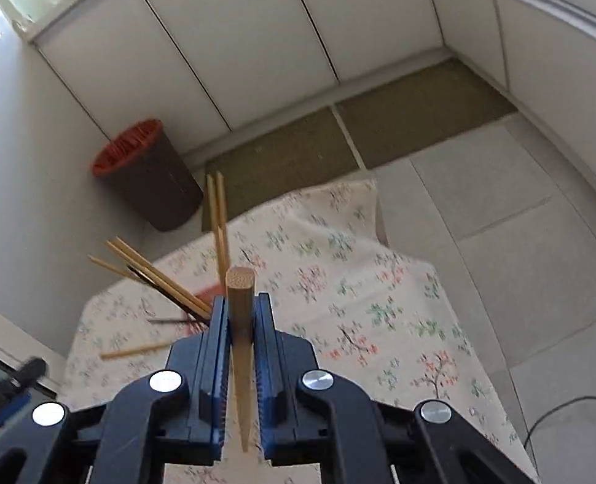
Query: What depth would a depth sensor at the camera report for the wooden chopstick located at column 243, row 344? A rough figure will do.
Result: 12 cm.
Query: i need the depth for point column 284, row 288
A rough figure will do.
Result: 52 cm.
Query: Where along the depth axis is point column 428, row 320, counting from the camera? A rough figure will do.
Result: 41 cm.
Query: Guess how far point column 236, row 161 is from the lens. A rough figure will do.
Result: 127 cm.
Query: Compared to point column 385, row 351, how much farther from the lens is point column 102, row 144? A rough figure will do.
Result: 73 cm.
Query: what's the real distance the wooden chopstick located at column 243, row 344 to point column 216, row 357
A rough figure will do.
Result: 3 cm.
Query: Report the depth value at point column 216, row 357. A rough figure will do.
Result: 10 cm.
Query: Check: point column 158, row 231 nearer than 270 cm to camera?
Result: Yes.
